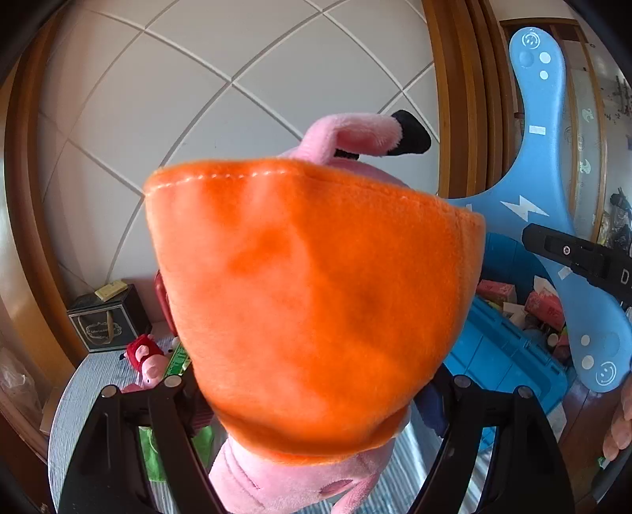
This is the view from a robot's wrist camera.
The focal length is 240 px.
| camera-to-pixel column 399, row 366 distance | 6.2 cm. |
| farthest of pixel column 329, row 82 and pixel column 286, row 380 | Pixel column 329, row 82. |
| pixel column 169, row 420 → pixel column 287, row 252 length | 6.5 cm. |
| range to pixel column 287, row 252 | 5.5 cm. |
